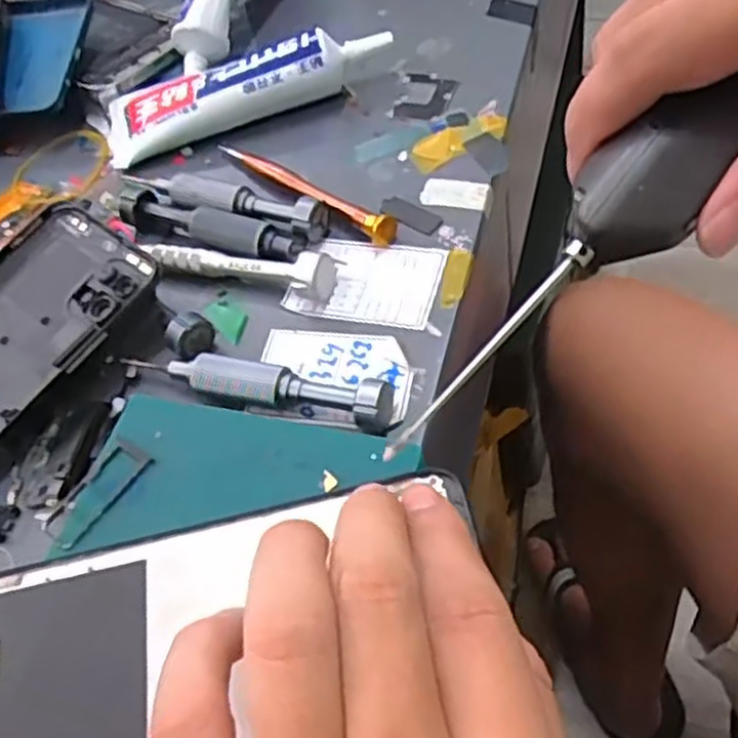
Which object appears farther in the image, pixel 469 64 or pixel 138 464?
pixel 469 64

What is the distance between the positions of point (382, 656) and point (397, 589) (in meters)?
0.015

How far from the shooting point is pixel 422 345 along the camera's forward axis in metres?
0.290

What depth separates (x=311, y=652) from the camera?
0.157m

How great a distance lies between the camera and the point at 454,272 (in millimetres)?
309

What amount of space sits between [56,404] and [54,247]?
7.2 centimetres

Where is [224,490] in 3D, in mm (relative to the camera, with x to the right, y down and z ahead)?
(-46, 39, 255)

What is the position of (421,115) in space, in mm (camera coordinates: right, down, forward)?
(24, -117, 365)

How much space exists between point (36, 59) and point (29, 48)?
1.0 cm

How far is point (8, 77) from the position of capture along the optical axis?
40.8 centimetres

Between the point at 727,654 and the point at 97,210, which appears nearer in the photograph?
the point at 97,210

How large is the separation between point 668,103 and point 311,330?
149mm

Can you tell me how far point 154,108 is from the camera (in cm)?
37.6

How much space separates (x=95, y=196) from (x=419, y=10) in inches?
7.47

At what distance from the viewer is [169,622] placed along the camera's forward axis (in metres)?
0.223

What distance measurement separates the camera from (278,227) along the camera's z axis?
1.080 ft

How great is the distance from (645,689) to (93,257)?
0.721 metres

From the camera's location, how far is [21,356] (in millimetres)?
307

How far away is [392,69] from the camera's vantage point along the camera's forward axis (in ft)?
1.273

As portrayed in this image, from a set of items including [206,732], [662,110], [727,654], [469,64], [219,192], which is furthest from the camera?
[727,654]

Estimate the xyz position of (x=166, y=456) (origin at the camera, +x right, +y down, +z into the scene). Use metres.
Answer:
(-0.067, 0.029, 0.264)

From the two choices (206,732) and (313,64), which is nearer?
(206,732)

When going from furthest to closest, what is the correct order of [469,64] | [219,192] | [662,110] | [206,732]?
[469,64] → [219,192] → [662,110] → [206,732]
